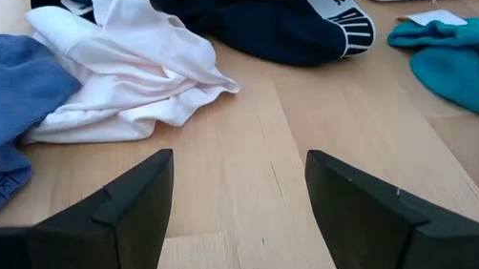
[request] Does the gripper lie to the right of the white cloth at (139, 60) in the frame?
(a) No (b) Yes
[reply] b
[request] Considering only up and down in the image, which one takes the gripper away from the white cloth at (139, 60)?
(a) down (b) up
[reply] a
